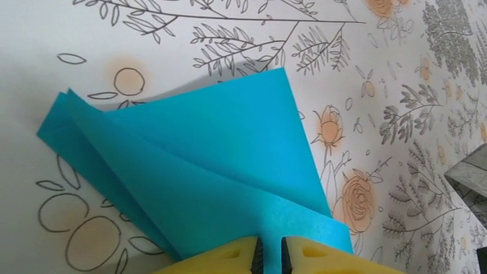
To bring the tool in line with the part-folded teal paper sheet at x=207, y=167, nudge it left.
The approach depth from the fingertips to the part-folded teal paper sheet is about 0.5 in.
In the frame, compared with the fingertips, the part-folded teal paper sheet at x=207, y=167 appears higher.
